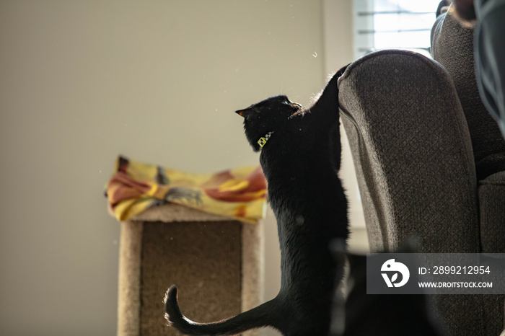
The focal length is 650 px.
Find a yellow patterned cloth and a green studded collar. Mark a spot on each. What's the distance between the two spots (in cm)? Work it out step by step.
Yellow patterned cloth: pixel (187, 191), depth ~ 167.0 cm
Green studded collar: pixel (268, 135), depth ~ 107.1 cm
Gap across the image ~ 22.5 cm
Depth gap = 167.0 - 107.1 = 59.9 cm
Distance = sqrt(gap across the image**2 + depth gap**2) = sqrt(22.5**2 + 59.9**2) = 64.0 cm
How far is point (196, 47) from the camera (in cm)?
210.3
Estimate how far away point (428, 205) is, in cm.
92.8
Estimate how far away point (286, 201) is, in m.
0.995
